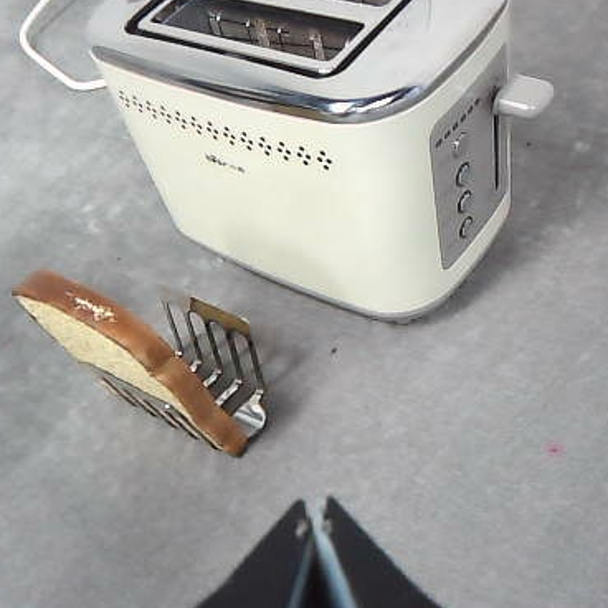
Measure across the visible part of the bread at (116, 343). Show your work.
Physical size ≈ 13.0 cm
Edge pixels: (21, 284), (227, 413)
Size in pixels = √((227 − 21)² + (413 − 284)²) = 243 px
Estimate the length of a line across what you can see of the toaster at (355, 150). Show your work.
Physical size ≈ 24.4 cm
Edge pixels: (137, 150), (508, 150)
Size in pixels = 508 − 137 = 371 px
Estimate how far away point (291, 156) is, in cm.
40.2
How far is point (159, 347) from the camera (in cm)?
34.7
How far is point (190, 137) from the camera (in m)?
0.452
